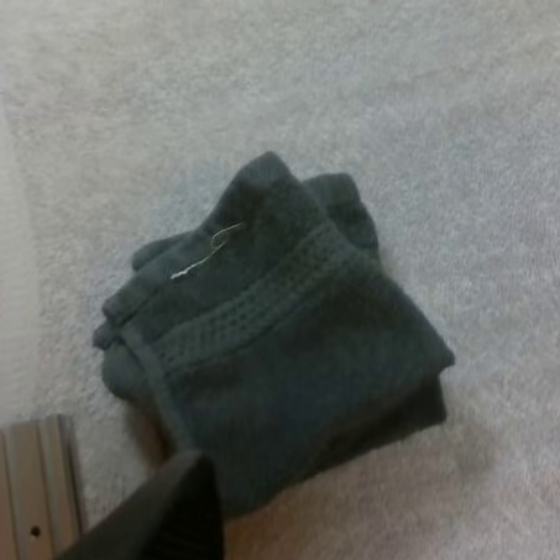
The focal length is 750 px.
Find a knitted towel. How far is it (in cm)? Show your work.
Location: (257, 334)
Opposite edges: (142, 408), (380, 271)
Apparent size = √((380 − 142)² + (408 − 271)²) = 275 px
Physical size ≈ 13.5 cm
Depth = focal length × physical size / apparent size = 750 × 13.5 / 275 = 36.8 cm
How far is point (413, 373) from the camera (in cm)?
36.5
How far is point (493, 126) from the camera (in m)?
0.439
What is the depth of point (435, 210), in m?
0.429
